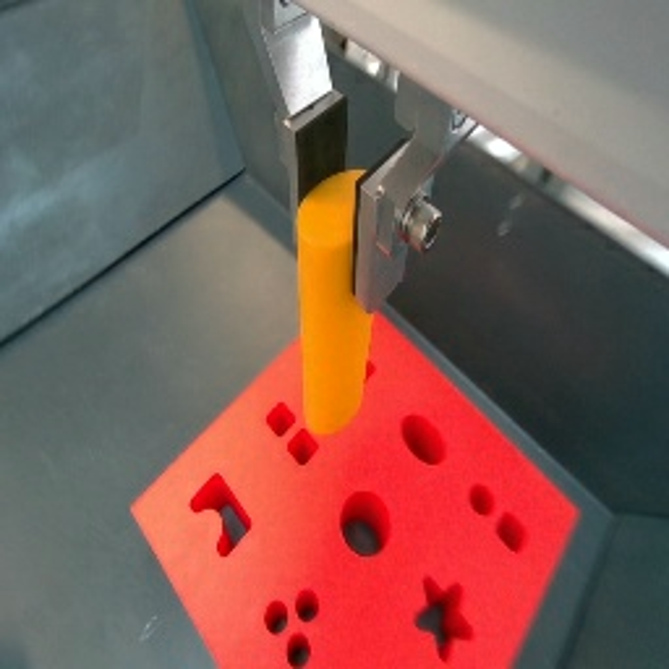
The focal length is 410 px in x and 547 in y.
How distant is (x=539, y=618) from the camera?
0.311 meters

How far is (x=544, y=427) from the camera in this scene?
364 millimetres

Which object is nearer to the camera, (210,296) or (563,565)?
(563,565)

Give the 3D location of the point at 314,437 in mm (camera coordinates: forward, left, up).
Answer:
(317, 9, -60)

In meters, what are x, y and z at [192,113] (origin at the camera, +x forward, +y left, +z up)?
(0.487, 0.162, 0.199)

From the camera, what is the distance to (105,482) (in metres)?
0.341

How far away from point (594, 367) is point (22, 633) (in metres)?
0.448

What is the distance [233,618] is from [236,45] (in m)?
0.424

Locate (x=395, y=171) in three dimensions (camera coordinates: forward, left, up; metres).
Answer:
(0.113, -0.019, 0.034)

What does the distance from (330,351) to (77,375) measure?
32.0 centimetres

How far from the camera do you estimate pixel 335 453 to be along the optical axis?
0.310m

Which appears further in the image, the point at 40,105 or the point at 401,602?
the point at 40,105

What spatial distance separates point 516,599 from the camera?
269mm

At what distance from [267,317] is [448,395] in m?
0.192

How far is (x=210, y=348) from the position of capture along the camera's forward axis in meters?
0.405

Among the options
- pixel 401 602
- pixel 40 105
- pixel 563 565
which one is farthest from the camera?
pixel 40 105

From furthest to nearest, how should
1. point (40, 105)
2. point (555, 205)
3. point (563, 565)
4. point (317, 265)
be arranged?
point (40, 105), point (563, 565), point (555, 205), point (317, 265)

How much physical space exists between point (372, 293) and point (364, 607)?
0.189m

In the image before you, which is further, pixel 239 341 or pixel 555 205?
pixel 239 341

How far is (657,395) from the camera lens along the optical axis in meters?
0.289

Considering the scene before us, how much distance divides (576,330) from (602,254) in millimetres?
49

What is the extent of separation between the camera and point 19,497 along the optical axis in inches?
13.09

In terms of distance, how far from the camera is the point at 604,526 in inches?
13.56
